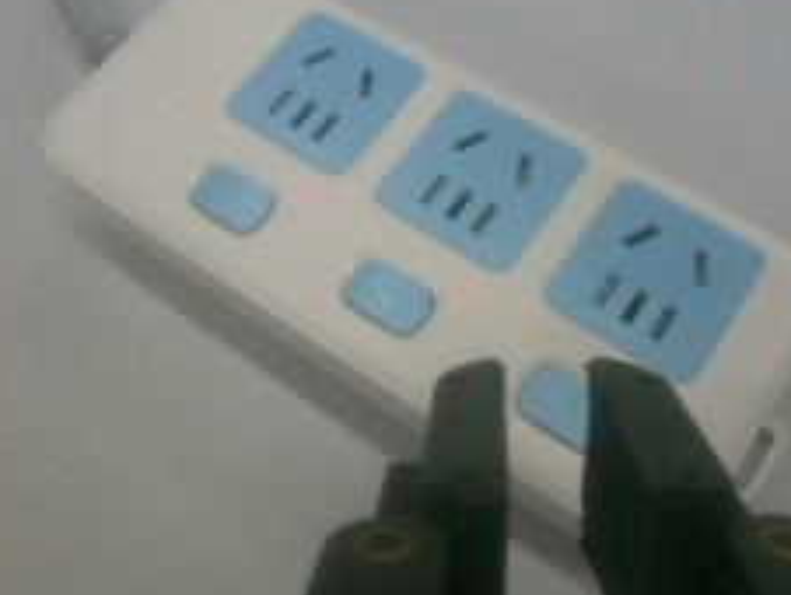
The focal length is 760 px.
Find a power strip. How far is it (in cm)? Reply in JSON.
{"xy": [393, 211], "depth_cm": 15.9}
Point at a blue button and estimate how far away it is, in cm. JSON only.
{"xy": [390, 295], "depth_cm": 15.3}
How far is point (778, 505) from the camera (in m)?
0.17
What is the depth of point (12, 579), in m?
0.17
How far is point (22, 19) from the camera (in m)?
0.22
